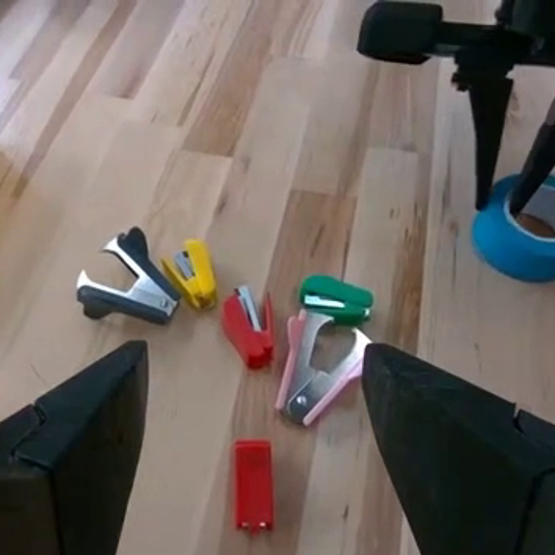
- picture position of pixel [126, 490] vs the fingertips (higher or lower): Lower
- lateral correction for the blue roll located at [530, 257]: Right
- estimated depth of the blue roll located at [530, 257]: 27.6 centimetres
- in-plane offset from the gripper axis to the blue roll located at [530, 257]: 16.4 centimetres right / 2.4 centimetres down
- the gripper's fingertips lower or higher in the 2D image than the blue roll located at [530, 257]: Lower
